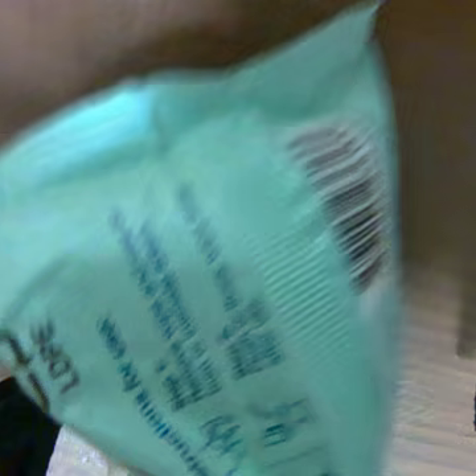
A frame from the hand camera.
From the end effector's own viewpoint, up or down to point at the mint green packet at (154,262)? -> Up
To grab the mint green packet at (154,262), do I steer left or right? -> Left
